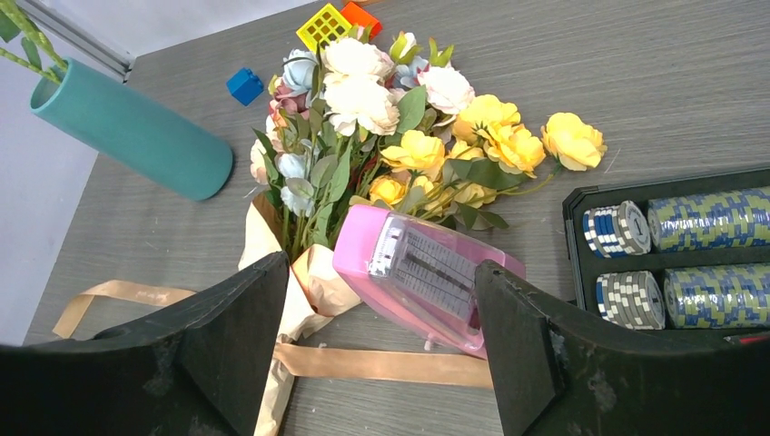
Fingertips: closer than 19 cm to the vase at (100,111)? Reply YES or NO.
NO

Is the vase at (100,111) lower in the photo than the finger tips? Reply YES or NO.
NO

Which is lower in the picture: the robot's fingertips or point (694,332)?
point (694,332)

